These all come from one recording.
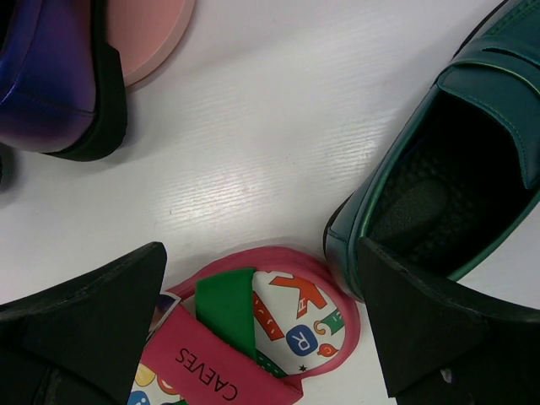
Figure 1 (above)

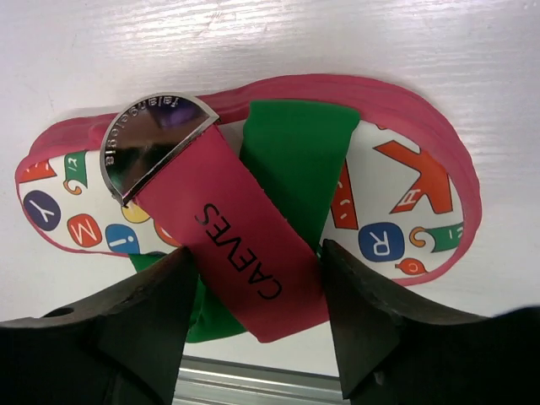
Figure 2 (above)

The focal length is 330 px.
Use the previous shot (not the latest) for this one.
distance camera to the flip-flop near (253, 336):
22.6 cm.
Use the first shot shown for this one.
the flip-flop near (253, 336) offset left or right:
Left by 0.8 cm.
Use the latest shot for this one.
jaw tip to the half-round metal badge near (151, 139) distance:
6.4 cm.
